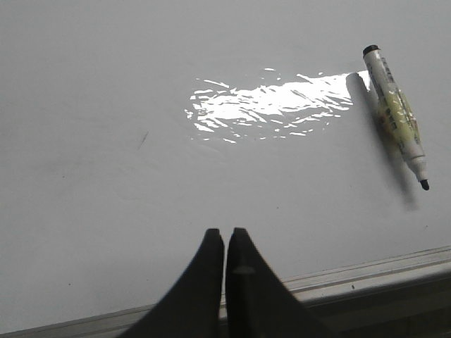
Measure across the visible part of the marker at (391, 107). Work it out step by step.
Physical size ≈ 12.5 cm
Edge pixels: (364, 48), (428, 185)
Size in pixels = √((428 - 364)² + (185 - 48)²) = 151 px
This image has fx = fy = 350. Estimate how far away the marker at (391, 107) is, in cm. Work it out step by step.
Distance = focal length × physical size / size in pixels = 350 × 12.5 / 151 = 29.0 cm
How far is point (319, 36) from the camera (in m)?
0.34
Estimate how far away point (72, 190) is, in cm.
26.5
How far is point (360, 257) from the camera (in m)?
0.26
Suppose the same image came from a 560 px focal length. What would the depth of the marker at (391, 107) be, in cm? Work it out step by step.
Distance = focal length × physical size / size in pixels = 560 × 12.5 / 151 = 46.4 cm
